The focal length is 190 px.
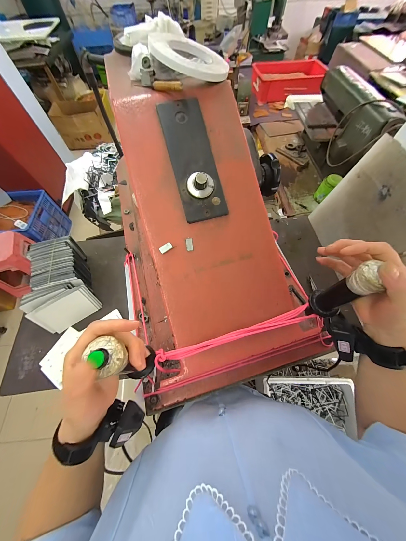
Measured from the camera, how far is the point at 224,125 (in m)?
0.31

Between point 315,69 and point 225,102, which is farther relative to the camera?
point 315,69

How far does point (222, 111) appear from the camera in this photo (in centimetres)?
31.1

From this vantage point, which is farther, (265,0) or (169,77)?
(265,0)

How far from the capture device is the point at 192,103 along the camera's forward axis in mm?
306

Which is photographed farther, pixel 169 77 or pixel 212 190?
pixel 169 77

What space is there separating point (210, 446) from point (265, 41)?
2.92m

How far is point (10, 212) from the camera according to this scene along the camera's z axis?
1522mm

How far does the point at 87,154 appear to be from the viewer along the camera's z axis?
3.511ft

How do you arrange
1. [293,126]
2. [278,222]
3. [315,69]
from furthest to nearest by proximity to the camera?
[315,69], [293,126], [278,222]

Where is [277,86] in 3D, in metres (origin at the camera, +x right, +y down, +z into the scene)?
(0.556, -1.369, 1.379)

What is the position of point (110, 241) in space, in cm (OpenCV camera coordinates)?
(-30.4, -9.7, 60.8)

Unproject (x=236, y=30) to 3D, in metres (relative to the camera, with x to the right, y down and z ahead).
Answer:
(0.317, -2.311, 1.780)

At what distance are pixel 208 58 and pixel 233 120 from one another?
0.14 meters

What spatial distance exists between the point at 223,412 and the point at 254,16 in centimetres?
283.2

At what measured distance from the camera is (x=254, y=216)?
1.003ft

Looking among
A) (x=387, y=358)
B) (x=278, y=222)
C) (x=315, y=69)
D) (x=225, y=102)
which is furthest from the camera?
(x=315, y=69)

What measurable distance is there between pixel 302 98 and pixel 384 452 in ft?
5.25

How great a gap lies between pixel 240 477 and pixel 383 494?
137mm

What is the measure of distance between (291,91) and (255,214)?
68.45 inches

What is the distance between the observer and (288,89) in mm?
1384

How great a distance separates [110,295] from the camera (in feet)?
1.75

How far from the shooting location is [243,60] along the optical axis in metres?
1.78
